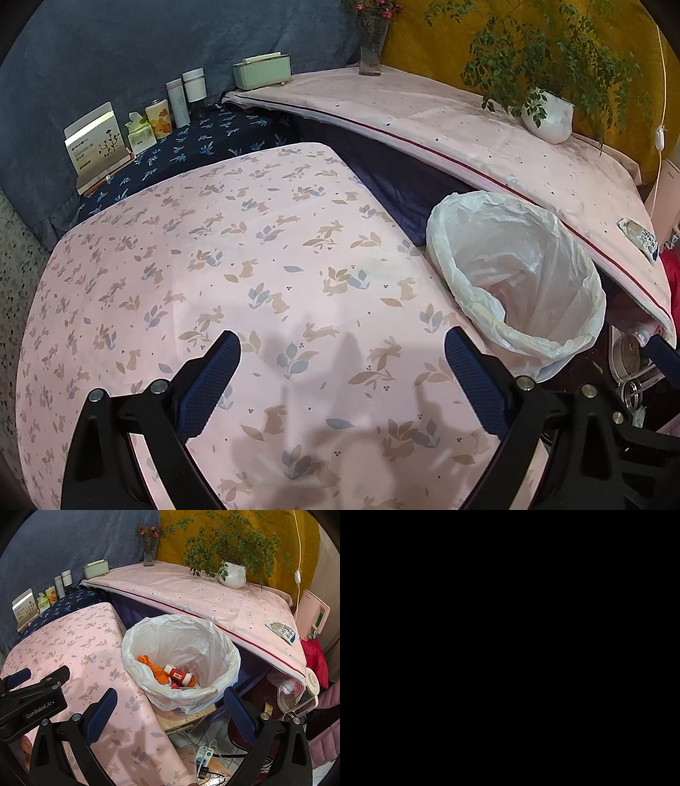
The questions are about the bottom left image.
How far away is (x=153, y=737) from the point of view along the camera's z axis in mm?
167

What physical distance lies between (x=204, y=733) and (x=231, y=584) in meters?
0.971

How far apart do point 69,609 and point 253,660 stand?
996 mm

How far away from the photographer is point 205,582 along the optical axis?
0.598 meters

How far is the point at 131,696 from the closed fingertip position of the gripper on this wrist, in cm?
11.5

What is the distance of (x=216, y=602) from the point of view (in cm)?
42.2

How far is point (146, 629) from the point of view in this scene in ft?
1.126

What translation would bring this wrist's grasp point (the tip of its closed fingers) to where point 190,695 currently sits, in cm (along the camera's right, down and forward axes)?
(2.9, 3.1, 6.6)

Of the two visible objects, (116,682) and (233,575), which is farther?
(233,575)

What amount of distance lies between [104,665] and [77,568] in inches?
40.89

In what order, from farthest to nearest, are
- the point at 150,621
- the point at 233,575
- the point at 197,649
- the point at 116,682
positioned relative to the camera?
the point at 233,575 → the point at 197,649 → the point at 150,621 → the point at 116,682

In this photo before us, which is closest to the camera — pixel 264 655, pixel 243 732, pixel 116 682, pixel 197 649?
pixel 243 732

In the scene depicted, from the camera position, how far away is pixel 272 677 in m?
0.371

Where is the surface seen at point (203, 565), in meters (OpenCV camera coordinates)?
(0.165, -0.437, 0.541)

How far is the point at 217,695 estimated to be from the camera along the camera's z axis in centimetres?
21.0

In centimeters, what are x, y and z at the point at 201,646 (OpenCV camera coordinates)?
(9.2, -1.7, 38.7)

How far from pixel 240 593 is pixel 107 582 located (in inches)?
27.13

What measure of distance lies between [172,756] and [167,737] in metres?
0.034

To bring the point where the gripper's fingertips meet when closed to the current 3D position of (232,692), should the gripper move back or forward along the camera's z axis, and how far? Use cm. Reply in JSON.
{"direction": "back", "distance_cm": 3.7}

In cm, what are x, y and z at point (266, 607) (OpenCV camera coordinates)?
(43.4, -20.6, 45.9)

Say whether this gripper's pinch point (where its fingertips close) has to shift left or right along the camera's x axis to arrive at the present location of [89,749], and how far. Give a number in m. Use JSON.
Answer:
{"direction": "left", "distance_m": 0.042}

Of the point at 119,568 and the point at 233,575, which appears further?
the point at 119,568

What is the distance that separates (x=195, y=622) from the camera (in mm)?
360

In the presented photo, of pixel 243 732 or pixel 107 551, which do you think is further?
pixel 107 551

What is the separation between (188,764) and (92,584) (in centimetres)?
98.9

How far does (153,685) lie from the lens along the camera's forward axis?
0.208m

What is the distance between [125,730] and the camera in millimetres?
171
